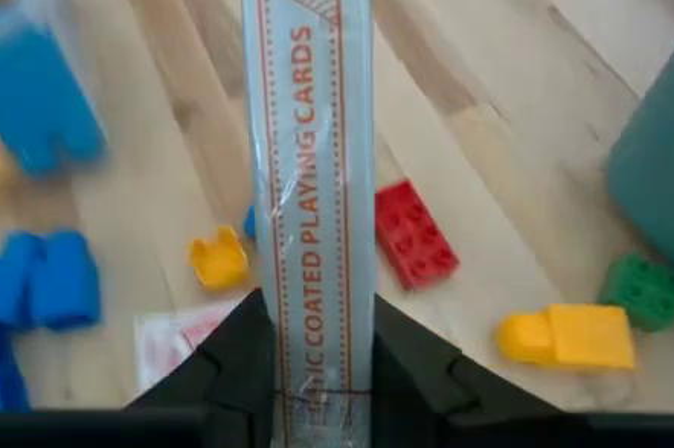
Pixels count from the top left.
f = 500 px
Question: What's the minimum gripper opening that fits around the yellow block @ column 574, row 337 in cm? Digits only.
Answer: 3.2

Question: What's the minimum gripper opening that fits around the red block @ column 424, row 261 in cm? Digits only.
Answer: 3.4

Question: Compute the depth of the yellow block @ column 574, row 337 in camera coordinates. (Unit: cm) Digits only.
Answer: 25.5

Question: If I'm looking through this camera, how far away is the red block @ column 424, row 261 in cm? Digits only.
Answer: 29.0

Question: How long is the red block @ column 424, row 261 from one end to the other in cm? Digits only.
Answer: 6.4

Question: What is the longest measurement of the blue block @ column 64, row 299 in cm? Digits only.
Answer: 6.1

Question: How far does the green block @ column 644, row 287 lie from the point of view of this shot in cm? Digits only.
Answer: 27.0

